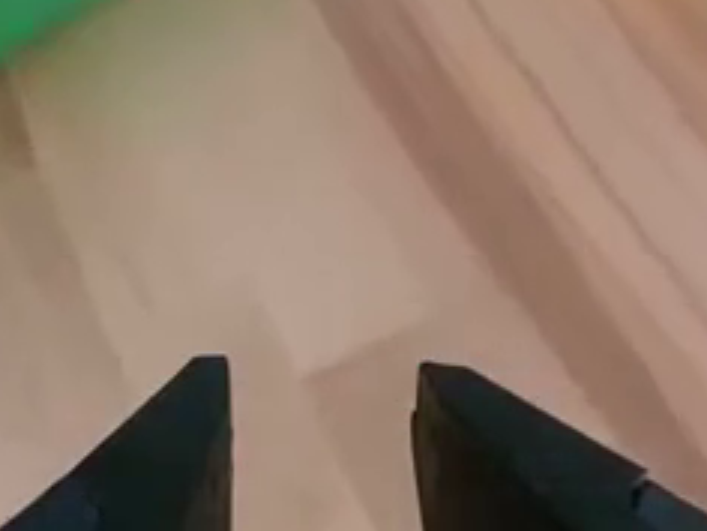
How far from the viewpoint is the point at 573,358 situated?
300mm

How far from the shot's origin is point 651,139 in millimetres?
330

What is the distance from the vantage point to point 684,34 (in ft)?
1.140

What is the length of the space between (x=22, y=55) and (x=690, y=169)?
227 millimetres

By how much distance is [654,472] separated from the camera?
0.288 metres

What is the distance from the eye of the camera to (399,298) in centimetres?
30.4

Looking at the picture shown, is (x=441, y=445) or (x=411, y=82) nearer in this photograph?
(x=441, y=445)

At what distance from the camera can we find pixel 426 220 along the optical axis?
0.314 m

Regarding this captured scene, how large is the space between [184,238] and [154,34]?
0.263ft

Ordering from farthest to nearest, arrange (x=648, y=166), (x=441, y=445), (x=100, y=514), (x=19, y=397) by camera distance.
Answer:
(x=648, y=166), (x=19, y=397), (x=441, y=445), (x=100, y=514)

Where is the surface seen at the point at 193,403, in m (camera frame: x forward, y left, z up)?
(0.092, 0.015, -0.013)

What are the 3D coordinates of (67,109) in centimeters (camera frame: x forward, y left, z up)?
(32.4, 9.8, 5.3)

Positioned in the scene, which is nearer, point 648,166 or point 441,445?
point 441,445

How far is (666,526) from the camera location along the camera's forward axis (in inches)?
2.83

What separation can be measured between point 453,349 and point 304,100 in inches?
3.85

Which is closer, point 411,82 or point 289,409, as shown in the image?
point 289,409

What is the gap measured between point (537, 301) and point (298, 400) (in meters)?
0.079

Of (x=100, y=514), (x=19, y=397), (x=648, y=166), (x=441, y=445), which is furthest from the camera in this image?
(x=648, y=166)

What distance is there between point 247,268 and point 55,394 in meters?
0.069

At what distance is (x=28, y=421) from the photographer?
282mm

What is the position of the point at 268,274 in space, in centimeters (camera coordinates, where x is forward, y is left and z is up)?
(30.4, 2.7, -0.3)

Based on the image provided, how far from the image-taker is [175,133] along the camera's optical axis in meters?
0.322

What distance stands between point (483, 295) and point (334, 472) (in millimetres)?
71
